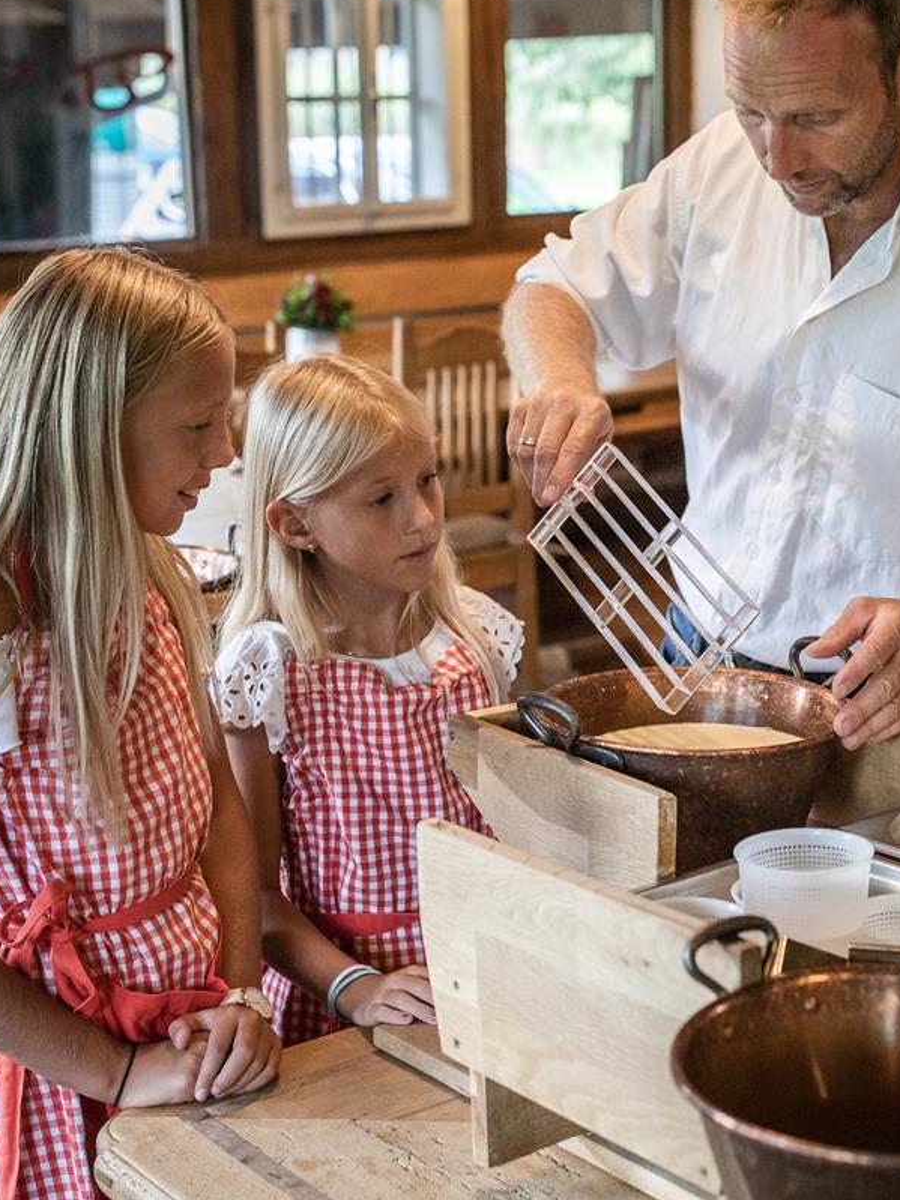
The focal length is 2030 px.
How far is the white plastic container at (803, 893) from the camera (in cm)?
123.5
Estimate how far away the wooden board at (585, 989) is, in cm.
116.0
